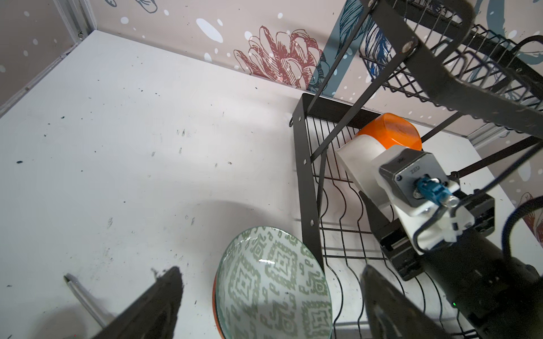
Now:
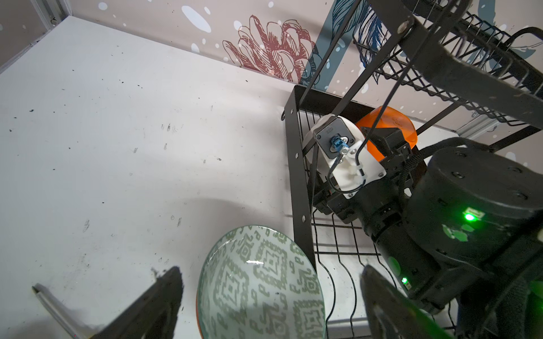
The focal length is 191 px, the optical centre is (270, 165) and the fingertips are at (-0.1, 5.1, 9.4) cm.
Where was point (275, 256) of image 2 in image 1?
[286, 257]
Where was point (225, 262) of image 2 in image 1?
[239, 259]
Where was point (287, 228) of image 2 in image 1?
[296, 231]
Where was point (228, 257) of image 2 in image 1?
[242, 254]
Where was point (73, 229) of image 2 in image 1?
[98, 226]
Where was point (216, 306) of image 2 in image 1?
[230, 299]
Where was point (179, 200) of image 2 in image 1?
[192, 201]
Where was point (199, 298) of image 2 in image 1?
[218, 287]
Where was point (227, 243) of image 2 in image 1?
[243, 241]
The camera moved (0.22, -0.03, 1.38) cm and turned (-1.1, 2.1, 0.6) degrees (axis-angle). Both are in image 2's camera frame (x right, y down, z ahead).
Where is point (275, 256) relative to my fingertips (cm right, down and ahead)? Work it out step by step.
Same point in image 1: (286, 257)
Lens distortion: small
Corrected for the turn = (286, 257) rotated by (1.1, -2.1, -0.6) degrees = (280, 252)
Shift in x = 280 - 275 = 5 px, too small to triangulate
Depth ≈ 21.8 cm
Right of the camera ≈ 0.6 cm
Down from the camera ≈ 9.7 cm
Offset = (right, down, depth) - fingertips = (0.6, 9.7, 21.8) - (-0.1, 5.1, 9.4) = (0.7, 4.6, 12.4) cm
Between the fingers? no
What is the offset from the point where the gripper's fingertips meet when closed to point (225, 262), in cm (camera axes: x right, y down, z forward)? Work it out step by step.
Same point in image 1: (239, 259)
Lens distortion: small
Corrected for the turn = (239, 259) rotated by (1.1, -2.1, -0.6) degrees = (233, 255)
Shift in x = 233 - 225 = 8 px, too small to triangulate
Depth ≈ 19.8 cm
Right of the camera ≈ -4.7 cm
Down from the camera ≈ 9.5 cm
Offset = (right, down, depth) - fingertips = (-4.7, 9.5, 19.8) - (-0.1, 5.1, 9.4) = (-4.6, 4.4, 10.4) cm
Between the fingers? no
